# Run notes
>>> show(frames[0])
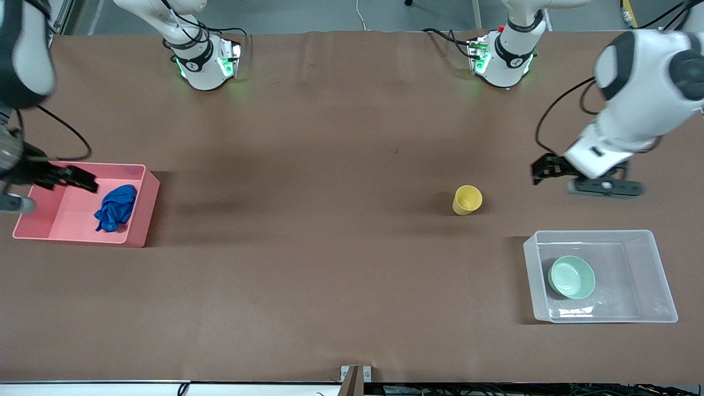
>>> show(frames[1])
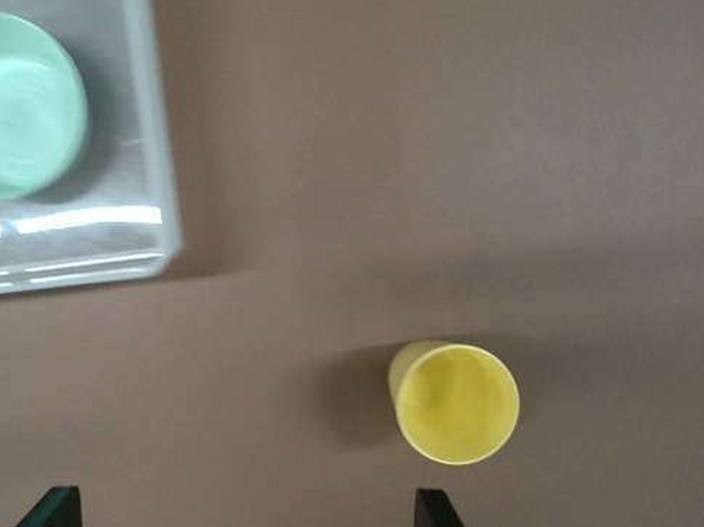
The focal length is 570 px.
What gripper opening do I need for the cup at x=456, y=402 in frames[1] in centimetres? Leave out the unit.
7.7
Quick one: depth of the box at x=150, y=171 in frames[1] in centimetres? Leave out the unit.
41.1
